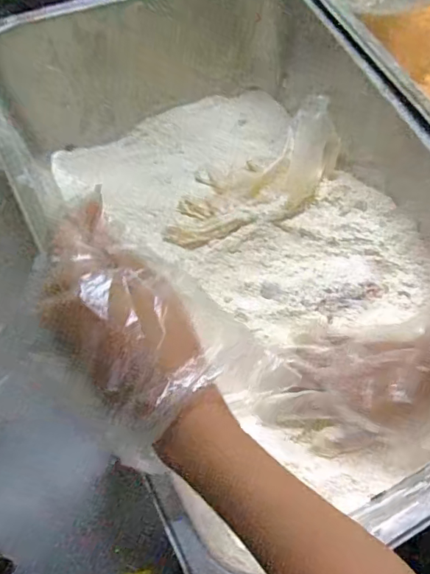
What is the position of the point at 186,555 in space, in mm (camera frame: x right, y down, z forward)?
(-14, 150, 256)

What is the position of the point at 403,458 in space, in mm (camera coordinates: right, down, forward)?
(168, 152, 382)

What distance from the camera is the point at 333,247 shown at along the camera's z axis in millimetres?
485

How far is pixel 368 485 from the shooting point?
0.38 m

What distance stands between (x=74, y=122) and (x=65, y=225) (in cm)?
34.4

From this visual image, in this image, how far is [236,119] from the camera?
61.6 centimetres

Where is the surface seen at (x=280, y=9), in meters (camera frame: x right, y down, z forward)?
(0.080, -0.291, 0.551)

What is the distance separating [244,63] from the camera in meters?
0.60

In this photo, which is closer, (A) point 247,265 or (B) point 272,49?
(A) point 247,265

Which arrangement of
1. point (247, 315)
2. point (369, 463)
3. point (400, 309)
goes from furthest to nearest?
1. point (247, 315)
2. point (400, 309)
3. point (369, 463)

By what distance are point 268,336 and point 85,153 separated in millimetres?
304

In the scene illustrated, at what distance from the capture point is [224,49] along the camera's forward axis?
0.59m

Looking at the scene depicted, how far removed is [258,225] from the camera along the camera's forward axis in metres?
0.52

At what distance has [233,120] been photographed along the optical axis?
0.62m

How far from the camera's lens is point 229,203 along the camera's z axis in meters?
0.53

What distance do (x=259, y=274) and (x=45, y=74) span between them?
27.9 cm

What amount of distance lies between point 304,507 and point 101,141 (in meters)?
0.49

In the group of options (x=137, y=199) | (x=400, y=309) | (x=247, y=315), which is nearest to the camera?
(x=400, y=309)

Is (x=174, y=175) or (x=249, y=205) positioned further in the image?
(x=174, y=175)

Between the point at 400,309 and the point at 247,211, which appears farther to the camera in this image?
the point at 247,211

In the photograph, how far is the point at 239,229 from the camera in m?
0.52

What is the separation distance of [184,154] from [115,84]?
0.10m

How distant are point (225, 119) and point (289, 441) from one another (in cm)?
39.6
